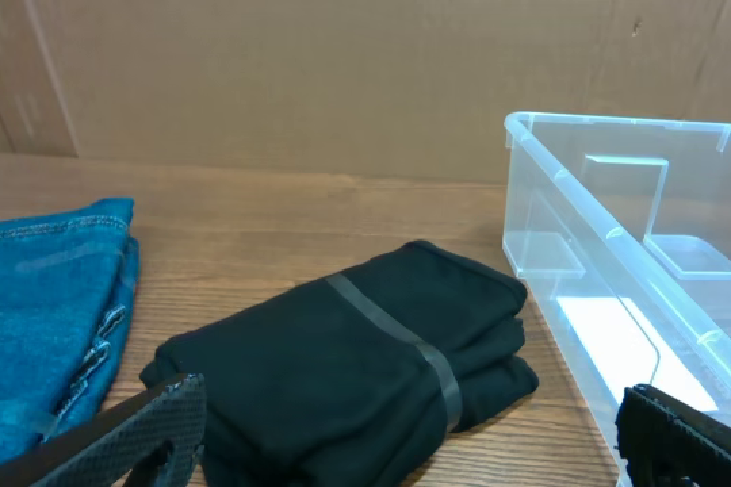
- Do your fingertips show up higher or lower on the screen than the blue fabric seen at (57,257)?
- Lower
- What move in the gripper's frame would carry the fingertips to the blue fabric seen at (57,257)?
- Left 0.268 m; down 0.080 m; forward 0.217 m
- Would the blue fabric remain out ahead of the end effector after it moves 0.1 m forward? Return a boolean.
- True
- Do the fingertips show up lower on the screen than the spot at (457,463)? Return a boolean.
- False
